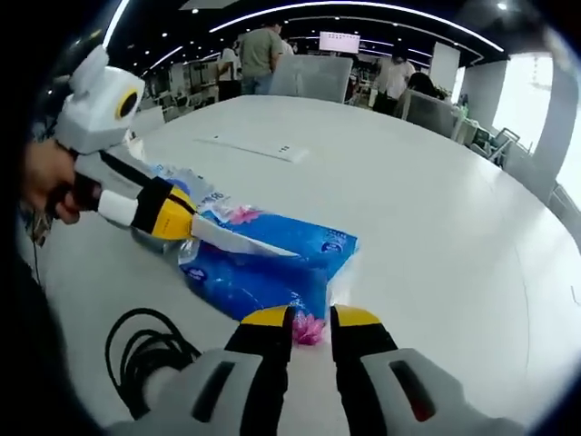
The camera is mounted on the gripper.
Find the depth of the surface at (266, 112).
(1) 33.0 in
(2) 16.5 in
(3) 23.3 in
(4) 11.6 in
3

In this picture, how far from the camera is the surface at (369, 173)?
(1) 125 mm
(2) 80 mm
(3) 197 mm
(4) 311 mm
4

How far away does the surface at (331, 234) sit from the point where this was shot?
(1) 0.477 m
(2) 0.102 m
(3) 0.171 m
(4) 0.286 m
3

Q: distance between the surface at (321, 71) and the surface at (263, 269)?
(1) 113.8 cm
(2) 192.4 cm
1

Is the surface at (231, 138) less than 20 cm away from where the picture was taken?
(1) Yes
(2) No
2

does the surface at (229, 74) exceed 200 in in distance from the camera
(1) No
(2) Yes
1

